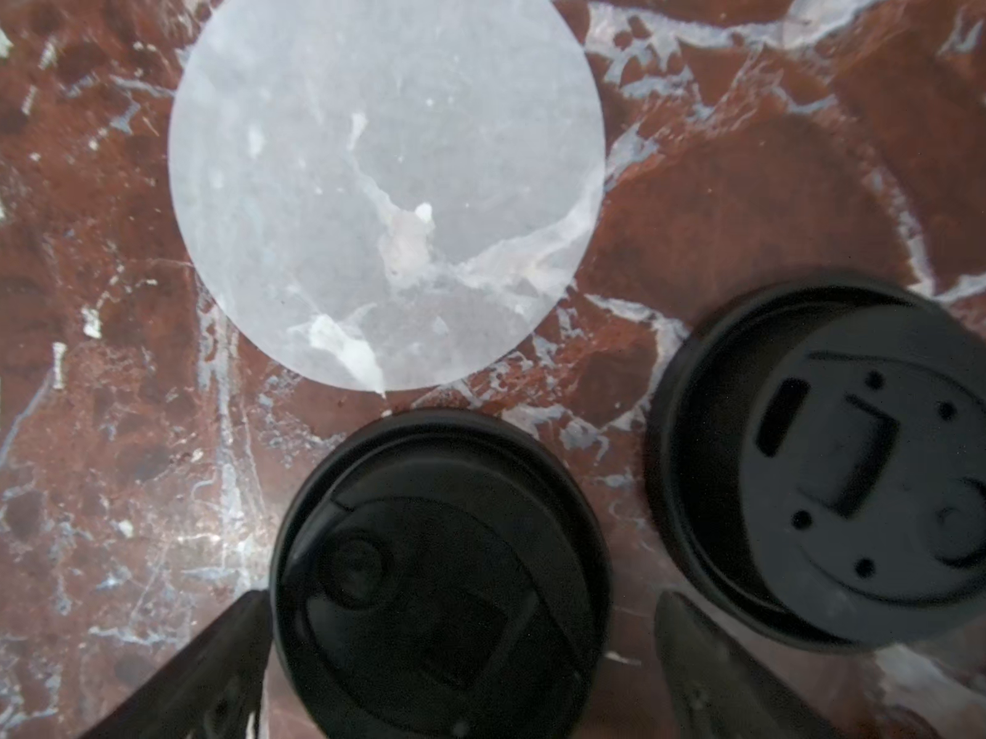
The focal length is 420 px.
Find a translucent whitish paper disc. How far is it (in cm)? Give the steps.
Pixel: (388, 193)
Endpoints: (171, 196), (603, 196)
Span in pixels = 603 - 171 = 432 px
Physical span ≈ 12.2 cm
Depth = focal length × physical span / span in pixels = 420 × 12.2 / 432 = 11.9 cm
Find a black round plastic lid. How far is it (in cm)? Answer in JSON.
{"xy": [439, 563], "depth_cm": 10.0}
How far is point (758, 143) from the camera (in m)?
0.113
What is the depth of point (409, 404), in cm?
11.6
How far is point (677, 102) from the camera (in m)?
0.114
